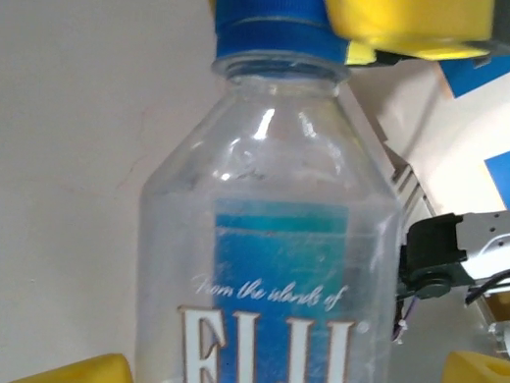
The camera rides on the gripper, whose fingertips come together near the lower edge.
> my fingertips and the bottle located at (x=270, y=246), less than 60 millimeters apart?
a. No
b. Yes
b
